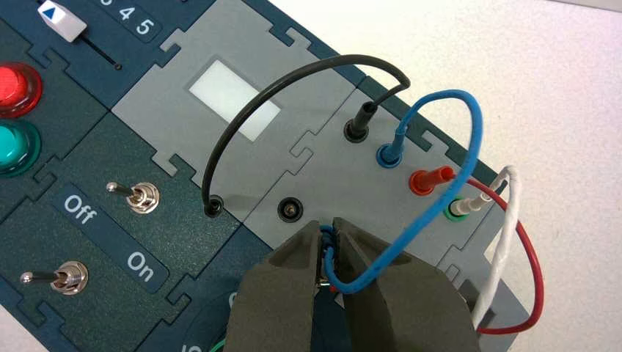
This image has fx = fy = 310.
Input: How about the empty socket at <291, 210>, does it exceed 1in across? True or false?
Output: false
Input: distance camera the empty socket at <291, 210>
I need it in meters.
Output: 0.165m
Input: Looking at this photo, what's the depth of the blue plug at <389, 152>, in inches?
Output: 6.3in
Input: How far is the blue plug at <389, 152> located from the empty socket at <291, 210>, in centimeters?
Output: 5.9cm
